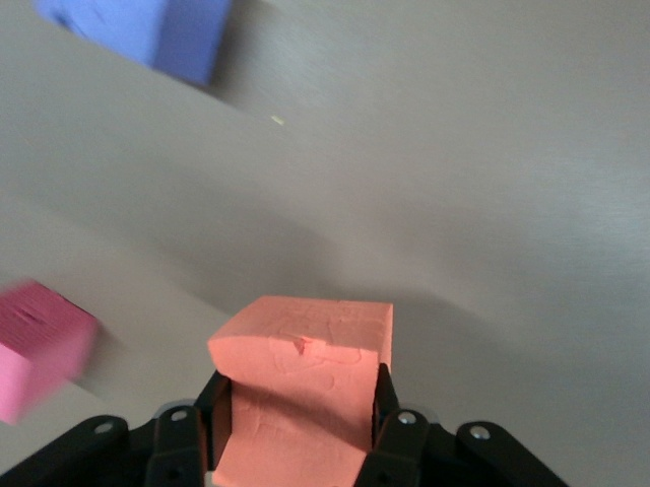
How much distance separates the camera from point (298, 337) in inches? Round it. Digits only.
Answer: 5
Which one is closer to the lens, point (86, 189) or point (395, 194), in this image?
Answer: point (395, 194)
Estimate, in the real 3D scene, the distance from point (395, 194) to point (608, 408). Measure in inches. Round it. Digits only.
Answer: 7
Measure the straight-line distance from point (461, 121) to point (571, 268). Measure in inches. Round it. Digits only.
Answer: 4
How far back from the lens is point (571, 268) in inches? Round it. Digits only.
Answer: 9
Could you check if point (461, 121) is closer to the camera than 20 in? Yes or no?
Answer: yes
